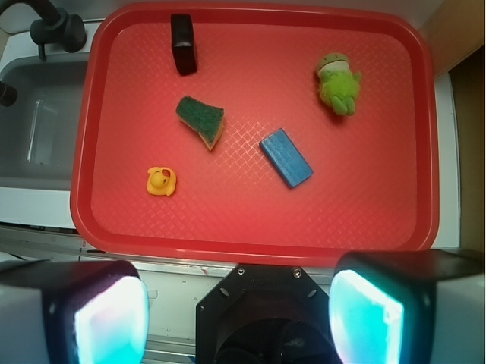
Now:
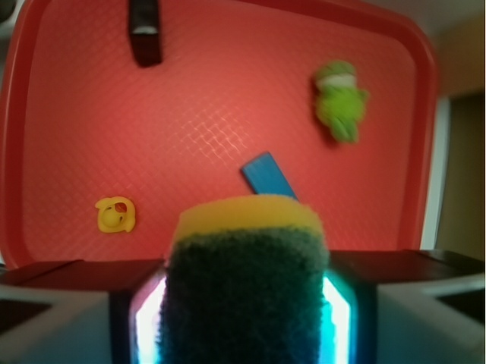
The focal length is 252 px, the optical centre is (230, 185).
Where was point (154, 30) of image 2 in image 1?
[190, 44]
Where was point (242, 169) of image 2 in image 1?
[260, 143]
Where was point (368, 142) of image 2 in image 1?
[373, 118]
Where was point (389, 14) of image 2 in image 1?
[376, 15]
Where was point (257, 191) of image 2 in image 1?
[273, 159]
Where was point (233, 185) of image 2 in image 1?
[254, 158]
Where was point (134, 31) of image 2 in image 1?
[176, 45]
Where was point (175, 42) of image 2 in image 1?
[205, 57]
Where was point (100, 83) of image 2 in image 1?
[153, 89]
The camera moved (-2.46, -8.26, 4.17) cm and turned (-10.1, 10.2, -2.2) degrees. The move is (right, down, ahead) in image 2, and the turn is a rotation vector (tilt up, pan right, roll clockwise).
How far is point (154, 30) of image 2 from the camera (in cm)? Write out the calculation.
In image 1: (190, 44)
Lens distortion: too large to triangulate
Depth ≈ 17.4 cm
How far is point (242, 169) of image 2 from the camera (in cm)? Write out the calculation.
In image 1: (260, 143)
Lens distortion: small
With the camera's turn undone = (260, 143) rotated by (10.1, -10.2, 2.2) degrees = (218, 96)
Parallax in y = 96 − 169 = -73 px
Pixels from centre = 96 − 185 = -89 px
Depth = (focal length × move down − pixels from centre × move ahead) / parallax = (252 × (-8.26) − (-89) × 4.17) / (-73) = (-2081.52 − (-371.13)) / (-73) = -1710.39 / (-73) = 23.4 cm
